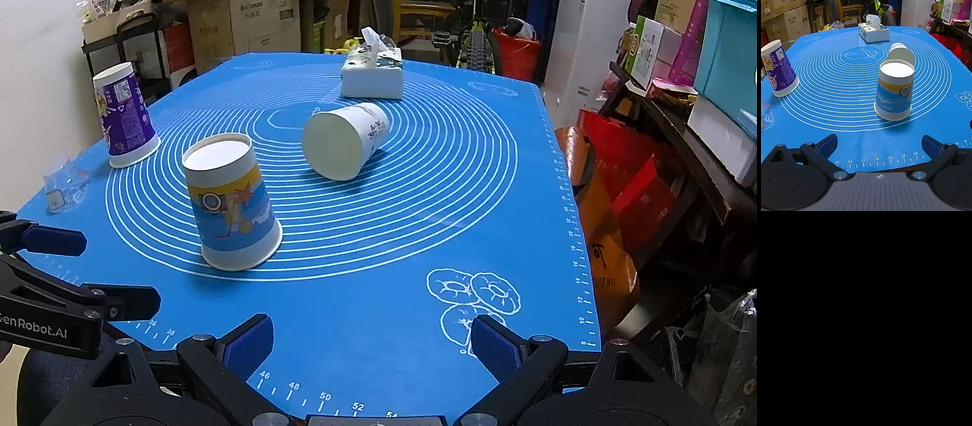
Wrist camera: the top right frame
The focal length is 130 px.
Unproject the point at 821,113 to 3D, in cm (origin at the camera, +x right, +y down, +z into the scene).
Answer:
(-8.6, 1.6, 24.6)

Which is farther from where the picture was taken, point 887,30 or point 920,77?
point 887,30

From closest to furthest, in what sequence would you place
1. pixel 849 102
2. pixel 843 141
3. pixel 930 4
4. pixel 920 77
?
pixel 843 141 → pixel 849 102 → pixel 920 77 → pixel 930 4

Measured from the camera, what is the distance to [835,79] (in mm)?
316

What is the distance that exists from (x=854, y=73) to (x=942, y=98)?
0.21 meters

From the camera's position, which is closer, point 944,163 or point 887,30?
point 944,163

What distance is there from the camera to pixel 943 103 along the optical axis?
0.803 feet

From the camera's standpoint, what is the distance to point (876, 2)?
45.28 inches

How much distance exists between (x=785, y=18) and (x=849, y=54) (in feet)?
2.77

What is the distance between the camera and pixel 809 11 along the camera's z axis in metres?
1.04

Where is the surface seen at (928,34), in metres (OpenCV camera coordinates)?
(0.301, -0.356, 0.550)

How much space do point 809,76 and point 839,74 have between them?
0.285 ft

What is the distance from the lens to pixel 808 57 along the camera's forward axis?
420mm

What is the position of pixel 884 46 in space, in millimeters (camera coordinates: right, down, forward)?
(59, -208, 438)

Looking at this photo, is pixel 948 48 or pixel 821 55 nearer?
pixel 821 55

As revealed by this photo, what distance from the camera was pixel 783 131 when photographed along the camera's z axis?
0.22 metres

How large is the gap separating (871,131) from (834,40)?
0.46 metres

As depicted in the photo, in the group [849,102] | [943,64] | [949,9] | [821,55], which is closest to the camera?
[849,102]

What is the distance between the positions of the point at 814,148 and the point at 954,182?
0.317 feet

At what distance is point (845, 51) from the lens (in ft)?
1.38

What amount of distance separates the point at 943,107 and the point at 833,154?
0.22 meters

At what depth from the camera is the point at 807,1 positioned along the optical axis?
0.93 meters

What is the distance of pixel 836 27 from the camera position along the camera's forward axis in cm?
165.7
